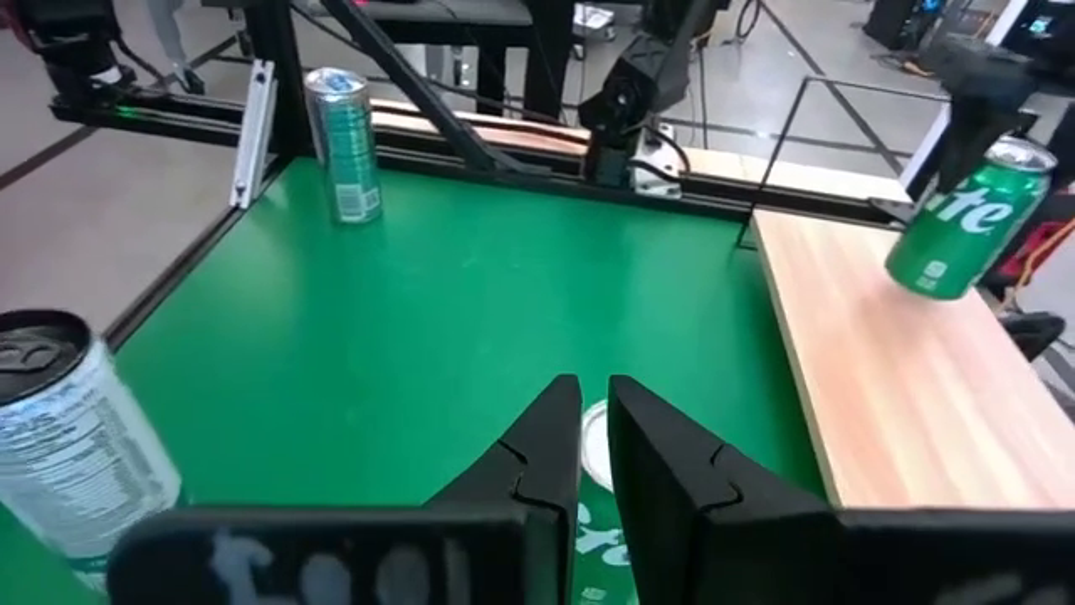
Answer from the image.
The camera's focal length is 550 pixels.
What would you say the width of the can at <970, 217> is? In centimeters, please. 6.1 cm.
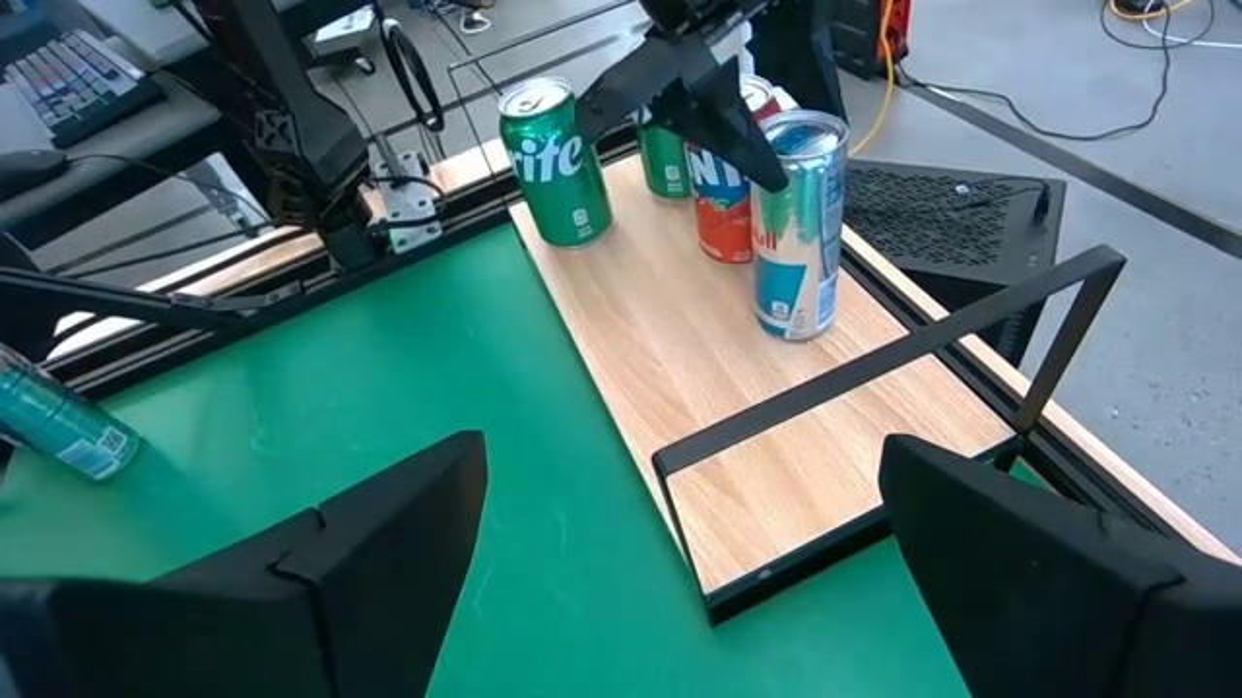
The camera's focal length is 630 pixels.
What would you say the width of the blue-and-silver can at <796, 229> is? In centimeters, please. 4.9 cm.
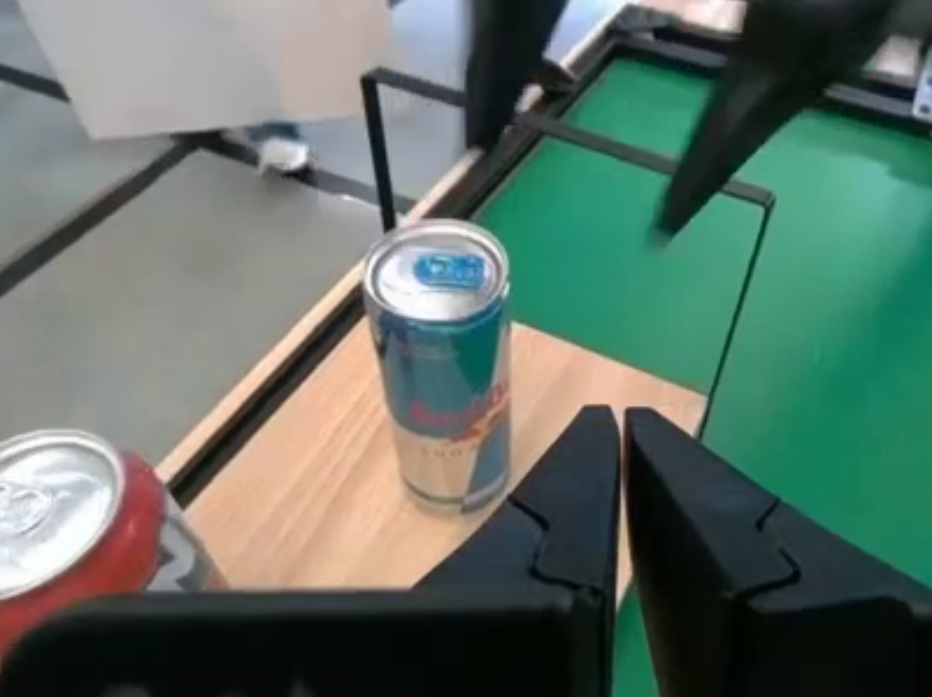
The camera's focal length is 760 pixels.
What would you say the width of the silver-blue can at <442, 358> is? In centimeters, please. 4.7 cm.
